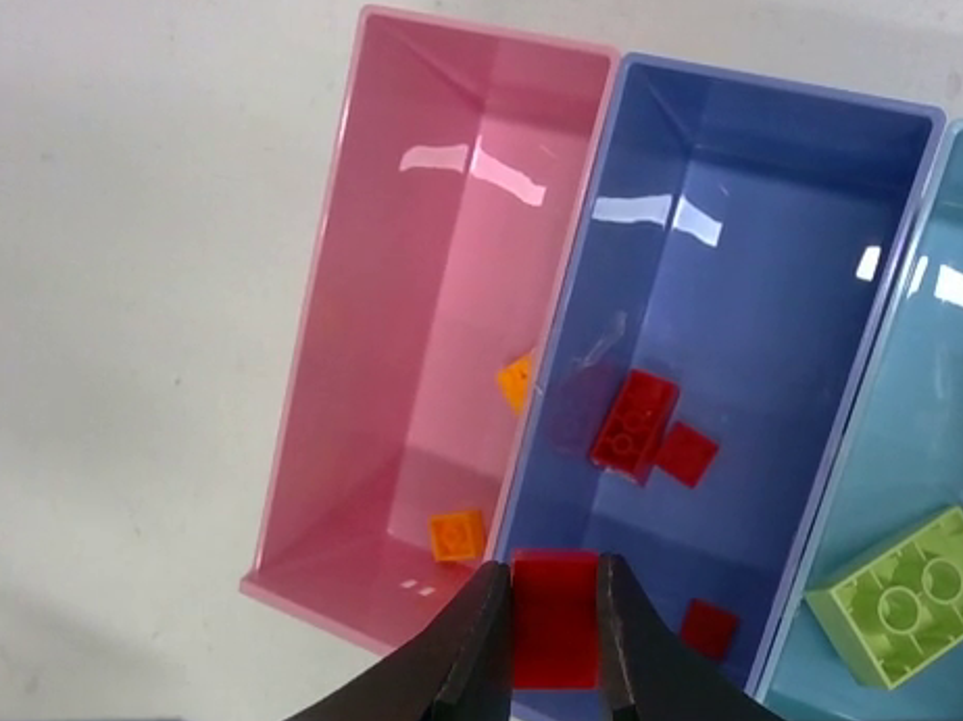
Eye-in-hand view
Input: Suppose two grippers wait at opposite side edges of the image. Which one, left or right, has the longer reach to the small red lego located at (709,626)?
Output: left
Input: If you number the objects in this photo along a horizontal line so that the small red plastic brick located at (686,453) gets a smaller number than the small orange plastic brick located at (459,532), do you start counting from the right or left?
Output: right
Input: Hauling the small orange plastic brick located at (459,532) over to the small red lego located at (709,626), which side of the small orange plastic brick located at (459,532) is the trailing side, left or right?
Output: left
